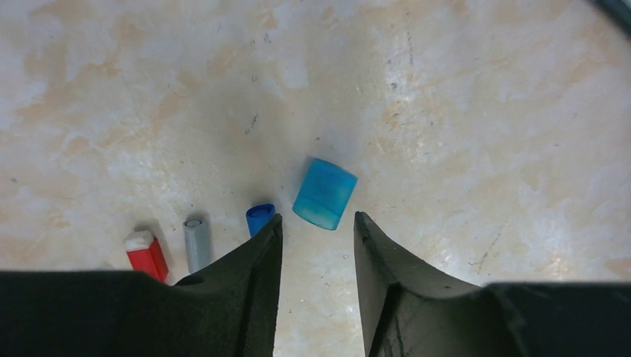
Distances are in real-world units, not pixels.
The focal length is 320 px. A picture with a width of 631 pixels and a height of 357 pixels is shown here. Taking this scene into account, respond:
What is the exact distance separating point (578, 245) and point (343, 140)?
0.608 feet

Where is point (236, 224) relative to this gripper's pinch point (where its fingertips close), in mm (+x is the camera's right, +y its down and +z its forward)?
(-47, 7, 32)

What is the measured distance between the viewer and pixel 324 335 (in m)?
0.219

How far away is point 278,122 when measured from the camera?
164mm

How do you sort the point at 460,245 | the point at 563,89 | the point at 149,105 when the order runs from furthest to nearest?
the point at 460,245
the point at 563,89
the point at 149,105

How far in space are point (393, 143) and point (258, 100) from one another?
0.075m

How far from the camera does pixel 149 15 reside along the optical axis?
0.460 feet

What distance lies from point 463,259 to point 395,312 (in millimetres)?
167

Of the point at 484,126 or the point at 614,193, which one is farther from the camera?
the point at 614,193

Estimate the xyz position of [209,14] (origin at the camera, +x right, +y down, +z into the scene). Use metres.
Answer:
(-0.050, -0.074, 0.143)

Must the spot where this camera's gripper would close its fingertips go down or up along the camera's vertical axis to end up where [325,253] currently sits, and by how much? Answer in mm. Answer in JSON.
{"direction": "down", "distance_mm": 27}

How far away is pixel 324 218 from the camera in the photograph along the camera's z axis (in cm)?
17.0

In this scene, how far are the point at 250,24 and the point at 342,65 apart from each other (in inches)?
1.84

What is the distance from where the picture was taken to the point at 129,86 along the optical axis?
0.489ft

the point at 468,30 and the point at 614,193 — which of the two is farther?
the point at 614,193

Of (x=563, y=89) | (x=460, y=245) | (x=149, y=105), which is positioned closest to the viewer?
(x=149, y=105)

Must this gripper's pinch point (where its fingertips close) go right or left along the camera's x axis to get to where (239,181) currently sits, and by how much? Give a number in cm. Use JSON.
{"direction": "left", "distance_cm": 4.3}

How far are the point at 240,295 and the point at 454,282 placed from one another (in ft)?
0.157

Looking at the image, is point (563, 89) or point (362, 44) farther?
point (563, 89)

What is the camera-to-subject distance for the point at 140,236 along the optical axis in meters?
0.168

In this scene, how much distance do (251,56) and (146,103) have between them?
0.181ft

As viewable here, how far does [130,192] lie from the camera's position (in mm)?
167

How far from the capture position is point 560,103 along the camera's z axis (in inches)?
7.09

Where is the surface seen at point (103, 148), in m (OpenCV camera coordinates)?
(-0.108, -0.015, 0.157)

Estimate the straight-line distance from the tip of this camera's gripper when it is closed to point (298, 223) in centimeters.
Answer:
4.0

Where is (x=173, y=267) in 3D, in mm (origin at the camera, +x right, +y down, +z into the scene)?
(-85, 52, 186)

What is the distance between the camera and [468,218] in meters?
0.200
